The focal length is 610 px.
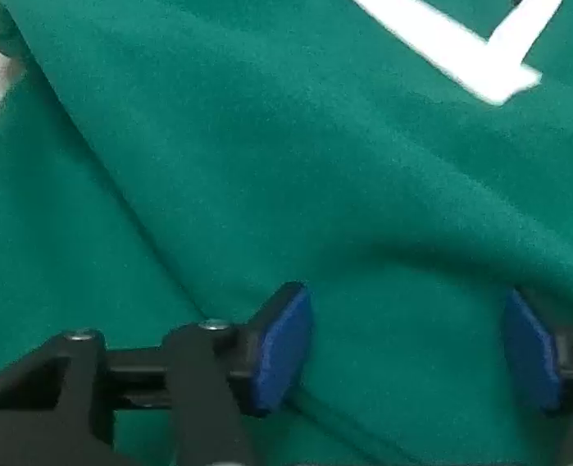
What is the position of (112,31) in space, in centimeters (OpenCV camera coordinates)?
(-6.8, -7.3, 21.8)

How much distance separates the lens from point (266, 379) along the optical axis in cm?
11.3

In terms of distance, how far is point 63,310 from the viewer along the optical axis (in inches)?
7.76

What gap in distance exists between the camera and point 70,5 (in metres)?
0.23

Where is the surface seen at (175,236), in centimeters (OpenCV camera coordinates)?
(-3.5, 0.1, 19.3)

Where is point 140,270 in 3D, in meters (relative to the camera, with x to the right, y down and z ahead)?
(-0.049, 0.013, 0.202)

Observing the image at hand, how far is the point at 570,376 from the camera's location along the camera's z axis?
10.1 centimetres

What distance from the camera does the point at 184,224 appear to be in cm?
19.4

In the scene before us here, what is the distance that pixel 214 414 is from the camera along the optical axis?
0.275 feet

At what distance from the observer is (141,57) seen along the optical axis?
0.21m

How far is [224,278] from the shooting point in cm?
18.9

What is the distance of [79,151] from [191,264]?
0.224 ft

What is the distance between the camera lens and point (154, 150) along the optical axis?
199 mm
